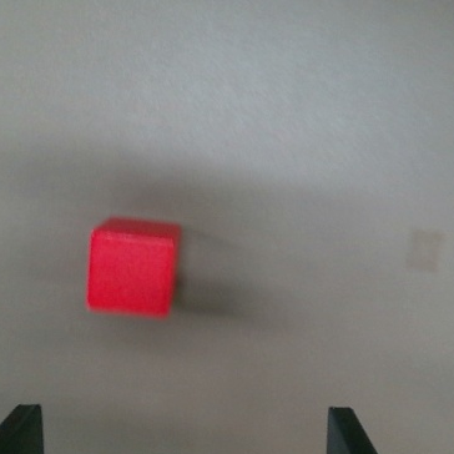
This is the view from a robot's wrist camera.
To aim at the red block, where should the TCP go, across and up or down, in mm? Left 39 mm and up 32 mm
How far forward of the tool tip is the red block, along the tool axis, in mm? 123 mm
